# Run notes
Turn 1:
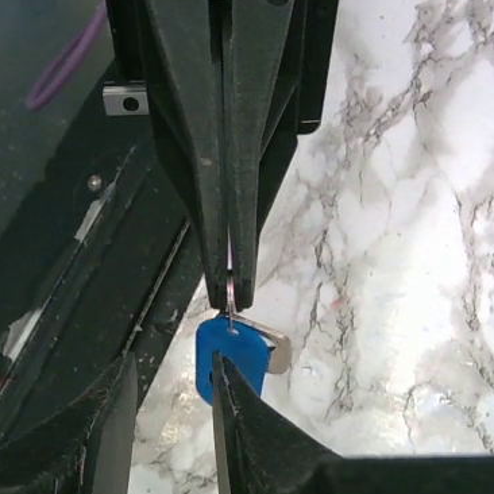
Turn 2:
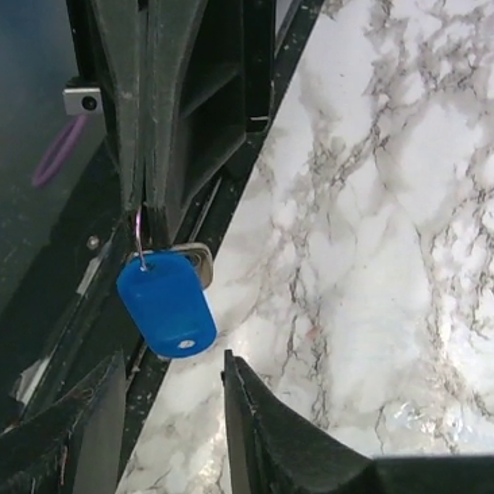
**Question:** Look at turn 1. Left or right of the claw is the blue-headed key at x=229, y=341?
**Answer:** My answer: right.

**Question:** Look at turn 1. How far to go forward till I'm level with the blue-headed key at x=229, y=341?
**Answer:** 0.7 cm in the pointing direction.

